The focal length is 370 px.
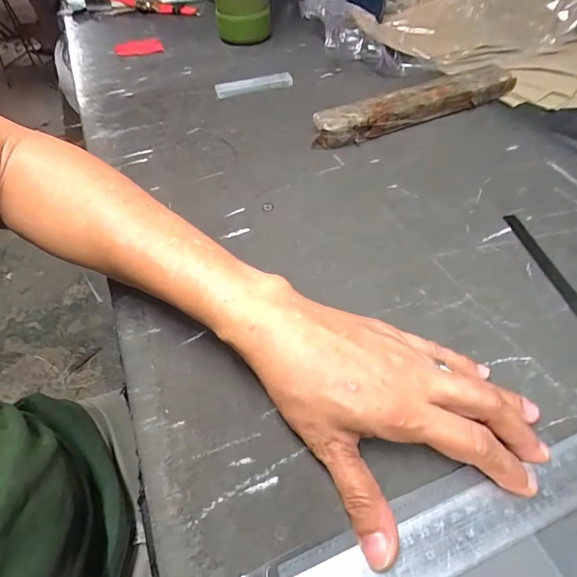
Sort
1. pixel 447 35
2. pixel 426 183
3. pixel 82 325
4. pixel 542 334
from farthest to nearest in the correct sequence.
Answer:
pixel 82 325 → pixel 447 35 → pixel 426 183 → pixel 542 334

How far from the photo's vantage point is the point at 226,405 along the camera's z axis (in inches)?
9.79

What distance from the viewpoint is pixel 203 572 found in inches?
7.61

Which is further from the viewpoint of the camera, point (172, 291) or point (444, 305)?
point (444, 305)

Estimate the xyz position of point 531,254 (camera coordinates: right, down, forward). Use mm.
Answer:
(213, -30, 328)

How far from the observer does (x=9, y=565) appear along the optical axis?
0.23 meters

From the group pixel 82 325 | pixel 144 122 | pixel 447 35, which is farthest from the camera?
pixel 82 325

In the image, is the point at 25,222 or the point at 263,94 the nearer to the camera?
the point at 25,222

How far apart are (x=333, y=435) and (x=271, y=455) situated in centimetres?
4.9

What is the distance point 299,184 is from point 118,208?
0.20 m

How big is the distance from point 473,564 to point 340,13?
2.227 ft

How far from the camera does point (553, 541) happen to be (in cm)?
19.4

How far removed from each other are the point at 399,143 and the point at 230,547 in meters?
0.43

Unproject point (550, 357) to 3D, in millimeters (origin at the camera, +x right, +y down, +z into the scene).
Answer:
(185, 49, 264)

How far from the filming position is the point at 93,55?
67.9cm

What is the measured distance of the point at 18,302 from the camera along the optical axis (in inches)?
57.34

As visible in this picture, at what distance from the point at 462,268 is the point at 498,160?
6.72 inches

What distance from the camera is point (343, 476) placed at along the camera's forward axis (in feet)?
0.66

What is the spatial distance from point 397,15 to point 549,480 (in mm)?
869

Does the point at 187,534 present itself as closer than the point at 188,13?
Yes

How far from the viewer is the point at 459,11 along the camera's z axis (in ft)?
2.44

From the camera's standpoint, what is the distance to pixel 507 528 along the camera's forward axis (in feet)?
0.65

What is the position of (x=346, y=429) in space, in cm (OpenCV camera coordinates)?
(3.1, 7.6, 20.0)
